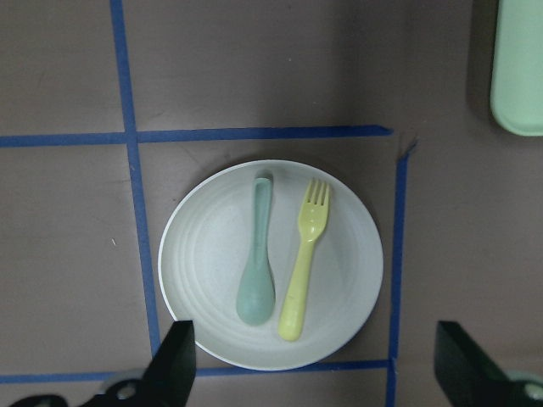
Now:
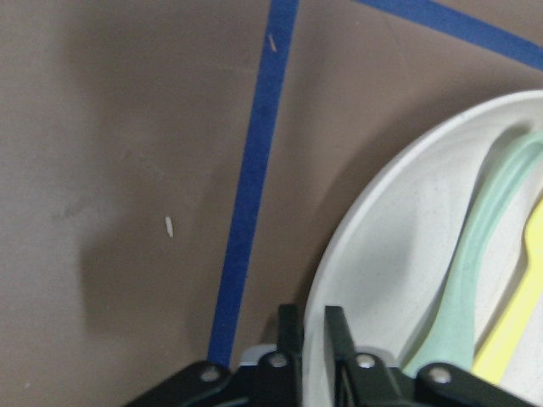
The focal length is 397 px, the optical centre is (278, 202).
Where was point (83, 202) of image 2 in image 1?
[81, 228]
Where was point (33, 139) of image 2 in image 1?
[60, 209]
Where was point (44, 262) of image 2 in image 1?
[74, 251]
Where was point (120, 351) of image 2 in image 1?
[109, 285]
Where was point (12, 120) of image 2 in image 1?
[53, 204]
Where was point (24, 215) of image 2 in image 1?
[64, 235]
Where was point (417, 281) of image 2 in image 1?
[236, 249]
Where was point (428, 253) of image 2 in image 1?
[237, 234]
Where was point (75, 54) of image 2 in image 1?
[66, 178]
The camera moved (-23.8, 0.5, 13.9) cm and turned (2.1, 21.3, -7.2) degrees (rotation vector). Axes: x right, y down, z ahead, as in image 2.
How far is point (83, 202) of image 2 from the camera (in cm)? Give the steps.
Match in image 1: (81, 228)
Lens distortion: small
Without the rotation = (81, 228) rotated by (-2.1, -21.3, 7.2) degrees = (-162, 209)
Disparity in x = -162 − 83 = -245 px
Pixels from centre = -162 − 278 = -440 px
Depth = (focal length × move right − pixels from centre × move ahead) / disparity = (397 × (-23.8) − (-440) × 13.9) / (-245) = (-9448.6 − (-6116)) / (-245) = -3332.6 / (-245) = 13.6 cm
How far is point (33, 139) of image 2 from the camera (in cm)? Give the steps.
Match in image 1: (60, 209)
Lens distortion: small
Without the rotation = (60, 209) rotated by (-2.1, -21.3, 7.2) degrees = (-196, 180)
Disparity in x = -196 − 33 = -229 px
Pixels from centre = -196 − 278 = -474 px
Depth = (focal length × move right − pixels from centre × move ahead) / disparity = (397 × (-23.8) − (-474) × 13.9) / (-229) = (-9448.6 − (-6588.6)) / (-229) = -2860 / (-229) = 12.5 cm
